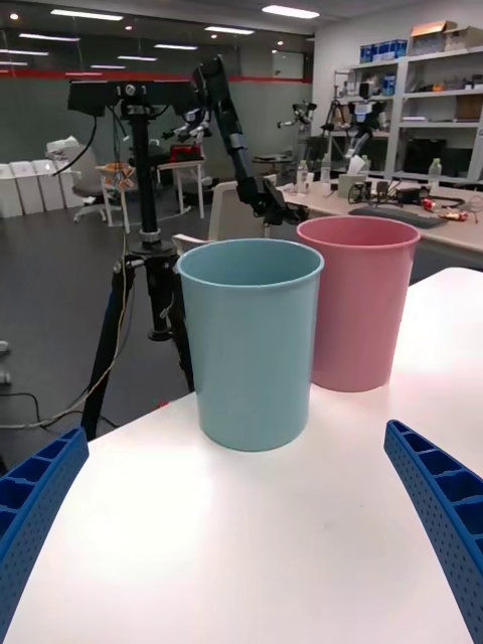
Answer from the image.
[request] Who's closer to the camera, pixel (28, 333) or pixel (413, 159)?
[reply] pixel (28, 333)
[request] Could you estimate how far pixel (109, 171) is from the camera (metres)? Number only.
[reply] 4.544
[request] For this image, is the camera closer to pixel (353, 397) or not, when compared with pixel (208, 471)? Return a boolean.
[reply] false
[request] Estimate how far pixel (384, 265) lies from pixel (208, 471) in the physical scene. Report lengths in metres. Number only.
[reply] 0.326
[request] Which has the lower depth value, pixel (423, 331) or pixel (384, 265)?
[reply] pixel (384, 265)
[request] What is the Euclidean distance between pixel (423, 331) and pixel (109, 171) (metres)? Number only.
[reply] 4.597
